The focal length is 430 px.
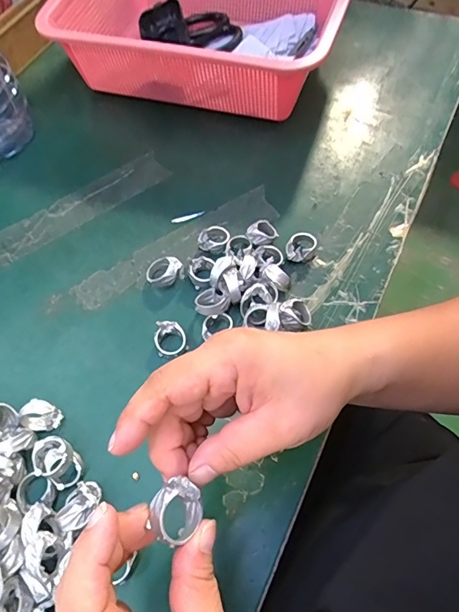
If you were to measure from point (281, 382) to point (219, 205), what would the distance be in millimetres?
261

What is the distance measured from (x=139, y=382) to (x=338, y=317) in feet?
0.56

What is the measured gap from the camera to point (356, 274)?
374 mm

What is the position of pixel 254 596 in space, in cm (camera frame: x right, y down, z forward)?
(1.6, 18.2, 25.5)

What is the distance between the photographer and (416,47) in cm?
52.8

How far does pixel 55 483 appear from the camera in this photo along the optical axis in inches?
11.17

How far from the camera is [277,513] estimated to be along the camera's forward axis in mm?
278

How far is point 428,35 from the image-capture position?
0.54 m

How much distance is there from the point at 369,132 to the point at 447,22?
0.691 feet

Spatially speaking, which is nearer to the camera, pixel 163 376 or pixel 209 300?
pixel 163 376

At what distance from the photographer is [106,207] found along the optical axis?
1.396 feet

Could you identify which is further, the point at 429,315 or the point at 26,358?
the point at 26,358

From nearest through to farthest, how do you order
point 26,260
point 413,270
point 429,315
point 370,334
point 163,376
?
1. point 163,376
2. point 370,334
3. point 429,315
4. point 26,260
5. point 413,270

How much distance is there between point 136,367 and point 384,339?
190 mm

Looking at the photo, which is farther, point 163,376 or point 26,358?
point 26,358

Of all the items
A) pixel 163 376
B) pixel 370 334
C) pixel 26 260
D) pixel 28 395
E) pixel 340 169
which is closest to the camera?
pixel 163 376

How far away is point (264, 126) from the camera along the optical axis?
473mm

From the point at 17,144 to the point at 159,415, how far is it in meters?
0.41

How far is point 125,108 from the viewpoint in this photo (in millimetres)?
501

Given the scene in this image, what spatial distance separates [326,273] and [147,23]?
37.2 cm

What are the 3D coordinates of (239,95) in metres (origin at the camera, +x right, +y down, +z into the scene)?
(0.010, -0.212, 0.453)

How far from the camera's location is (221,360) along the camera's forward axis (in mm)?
200

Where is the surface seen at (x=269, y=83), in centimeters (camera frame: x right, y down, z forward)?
(3.7, -20.9, 42.2)
